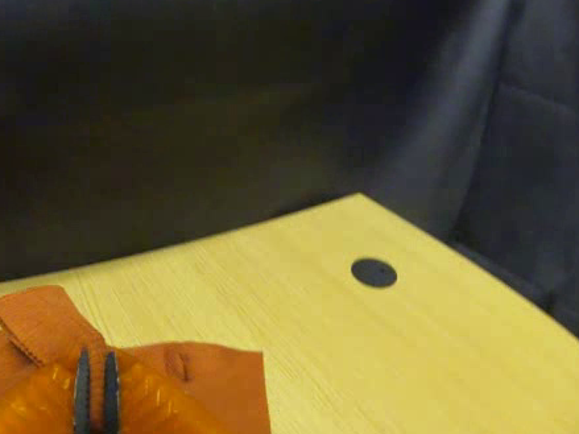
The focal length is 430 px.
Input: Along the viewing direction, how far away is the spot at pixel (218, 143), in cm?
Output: 31.3cm
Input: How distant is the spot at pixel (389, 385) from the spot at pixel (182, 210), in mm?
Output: 233mm
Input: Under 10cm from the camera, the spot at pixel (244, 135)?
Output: No
